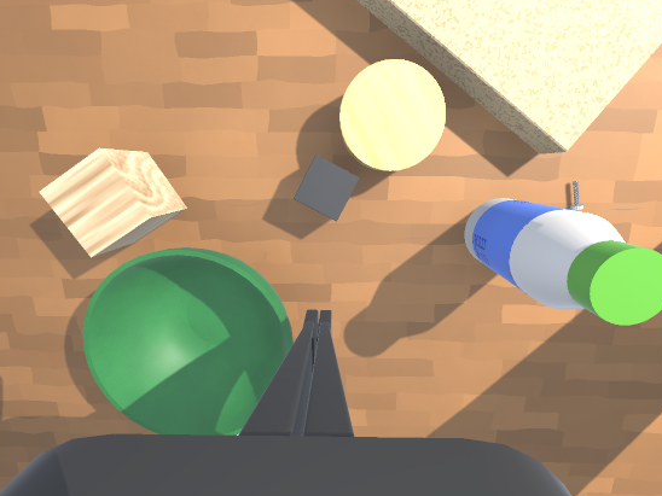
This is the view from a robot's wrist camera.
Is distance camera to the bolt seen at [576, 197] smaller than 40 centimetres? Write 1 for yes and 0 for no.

1

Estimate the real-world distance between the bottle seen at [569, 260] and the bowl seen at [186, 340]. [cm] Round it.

24 centimetres

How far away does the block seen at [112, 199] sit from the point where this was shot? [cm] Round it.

19 centimetres

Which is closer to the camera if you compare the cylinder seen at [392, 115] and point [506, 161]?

The cylinder seen at [392, 115]

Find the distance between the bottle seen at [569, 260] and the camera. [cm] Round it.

13 centimetres

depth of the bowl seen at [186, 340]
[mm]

248 millimetres

